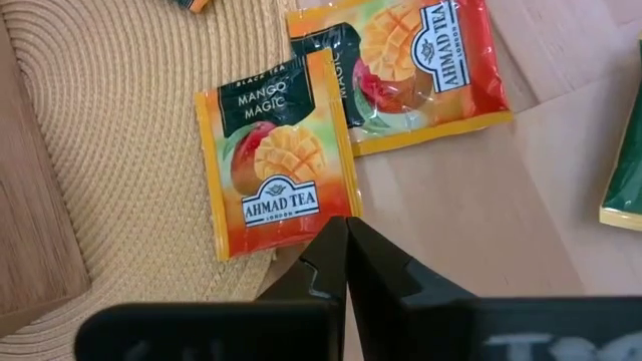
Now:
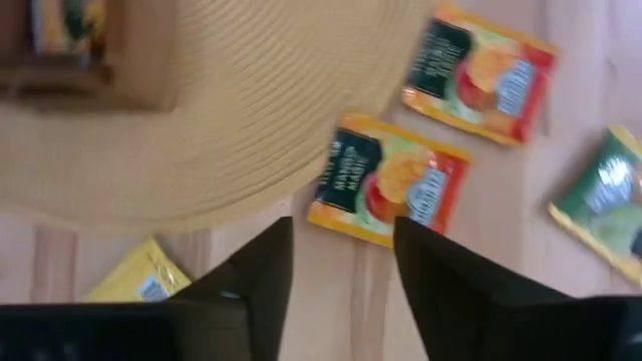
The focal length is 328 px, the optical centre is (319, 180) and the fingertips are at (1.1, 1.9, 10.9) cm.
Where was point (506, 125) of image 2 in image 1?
[463, 103]
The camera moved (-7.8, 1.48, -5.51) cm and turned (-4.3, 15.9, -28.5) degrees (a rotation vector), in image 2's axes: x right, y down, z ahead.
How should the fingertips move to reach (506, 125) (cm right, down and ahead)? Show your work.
Match in image 1: (463, 103)
Lens distortion: small
Corrected for the turn = (463, 103) rotated by (4.3, -15.9, 28.5) degrees = (391, 137)
Shift in x = 391 − 506 = -115 px
Pixels from centre = 391 − 319 = 72 px
Depth = (focal length × move right − pixels from centre × move ahead) / shift = (328 × (-7.8) − 72 × (-5.51)) / (-115) = (-2558.4 − (-396.72)) / (-115) = -2161.68 / (-115) = 18.8 cm
Right of the camera = (x − centre x) × depth / focal length = (506 − 319) × 18.8 / 328 = 10.7 cm
Down from the camera = (y − centre y) × depth / focal length = (125 − 180) × 18.8 / 328 = -3.2 cm
From the fingertips = (right, down, depth) − fingertips = (10.7, -3.2, 18.8) − (1.1, 1.9, 10.9) = (9.6, -5.1, 7.9) cm
Between the fingers? no
